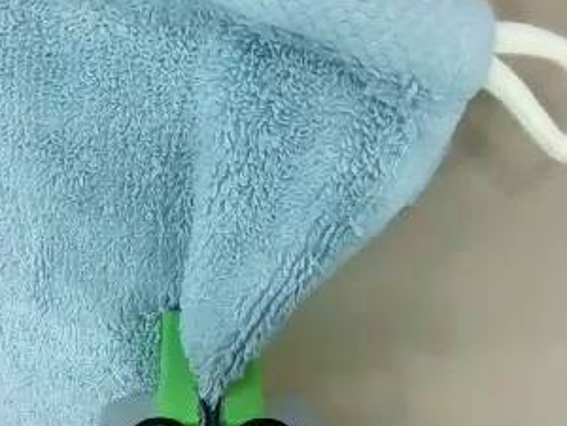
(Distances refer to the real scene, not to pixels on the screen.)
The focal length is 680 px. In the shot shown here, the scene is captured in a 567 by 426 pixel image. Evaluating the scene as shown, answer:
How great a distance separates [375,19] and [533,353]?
0.10 m

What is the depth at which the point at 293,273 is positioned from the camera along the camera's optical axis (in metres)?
0.12

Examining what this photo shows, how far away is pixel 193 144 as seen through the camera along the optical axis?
0.12 m

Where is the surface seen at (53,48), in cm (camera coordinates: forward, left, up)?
(11.8, 4.2, 3.0)

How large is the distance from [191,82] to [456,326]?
0.09 m

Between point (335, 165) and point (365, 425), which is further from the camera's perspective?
point (365, 425)

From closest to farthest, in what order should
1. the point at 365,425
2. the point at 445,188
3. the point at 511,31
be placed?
the point at 511,31 < the point at 445,188 < the point at 365,425

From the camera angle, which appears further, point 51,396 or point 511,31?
point 51,396

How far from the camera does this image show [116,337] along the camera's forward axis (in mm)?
144

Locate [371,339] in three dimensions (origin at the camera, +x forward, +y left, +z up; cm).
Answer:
(16.2, -2.1, -3.0)

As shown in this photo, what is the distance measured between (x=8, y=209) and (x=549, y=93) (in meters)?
0.12

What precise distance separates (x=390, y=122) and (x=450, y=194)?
0.04m

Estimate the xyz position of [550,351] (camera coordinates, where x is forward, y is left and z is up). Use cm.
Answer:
(16.7, -7.0, -3.7)

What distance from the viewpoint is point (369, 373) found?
16.7 centimetres

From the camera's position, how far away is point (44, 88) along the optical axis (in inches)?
4.78

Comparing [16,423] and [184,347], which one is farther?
[16,423]

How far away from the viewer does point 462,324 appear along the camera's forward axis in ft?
0.53

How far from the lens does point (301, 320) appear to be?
159mm

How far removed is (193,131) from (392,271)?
5.8 centimetres

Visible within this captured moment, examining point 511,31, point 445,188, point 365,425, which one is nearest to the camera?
point 511,31

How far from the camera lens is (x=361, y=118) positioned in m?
0.12

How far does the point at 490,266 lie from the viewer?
0.507 feet
